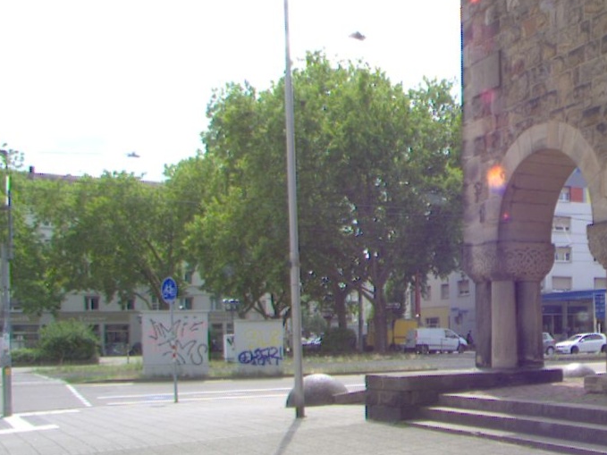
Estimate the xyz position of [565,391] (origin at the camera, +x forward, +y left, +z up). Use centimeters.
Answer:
(1113, -342, -206)

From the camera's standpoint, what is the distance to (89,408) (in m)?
20.4

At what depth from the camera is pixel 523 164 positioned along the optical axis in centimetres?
1245

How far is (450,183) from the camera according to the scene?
183 ft

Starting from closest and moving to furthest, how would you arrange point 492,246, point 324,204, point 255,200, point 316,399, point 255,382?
point 492,246 < point 316,399 < point 255,382 < point 255,200 < point 324,204

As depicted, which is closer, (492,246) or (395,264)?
(492,246)

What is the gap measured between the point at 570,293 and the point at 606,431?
6983 centimetres

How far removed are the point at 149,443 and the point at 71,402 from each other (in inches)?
480

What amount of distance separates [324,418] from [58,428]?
454 centimetres

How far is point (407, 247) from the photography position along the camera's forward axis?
58.9 m

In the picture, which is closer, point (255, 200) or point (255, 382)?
point (255, 382)

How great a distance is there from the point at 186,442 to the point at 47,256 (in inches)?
3062

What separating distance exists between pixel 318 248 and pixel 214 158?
62.8 ft

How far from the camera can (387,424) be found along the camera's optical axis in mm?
12088

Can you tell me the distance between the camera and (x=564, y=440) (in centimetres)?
881

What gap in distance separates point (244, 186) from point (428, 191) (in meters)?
20.4

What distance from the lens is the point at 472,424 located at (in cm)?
1071

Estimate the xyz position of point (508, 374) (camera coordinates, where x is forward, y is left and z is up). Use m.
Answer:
(12.59, -2.97, -2.05)

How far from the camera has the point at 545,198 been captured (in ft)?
42.8

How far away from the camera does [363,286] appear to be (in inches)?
2616

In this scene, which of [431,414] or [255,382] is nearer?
[431,414]

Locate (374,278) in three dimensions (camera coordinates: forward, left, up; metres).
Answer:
(64.01, -5.10, -3.45)

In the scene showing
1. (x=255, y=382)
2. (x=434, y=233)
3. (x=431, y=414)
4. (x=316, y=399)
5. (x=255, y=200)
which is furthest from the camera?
(x=255, y=200)
